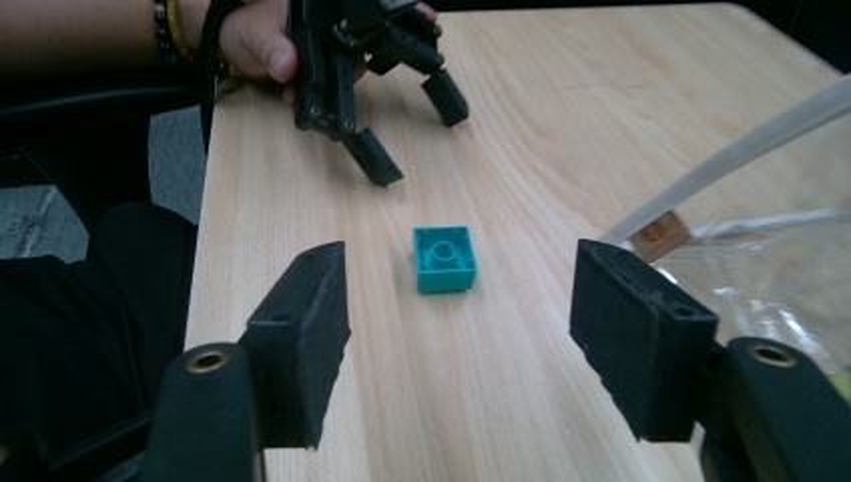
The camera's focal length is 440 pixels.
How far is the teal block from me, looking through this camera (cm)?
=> roughly 24.8 centimeters
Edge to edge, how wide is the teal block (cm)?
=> roughly 3.3 centimeters
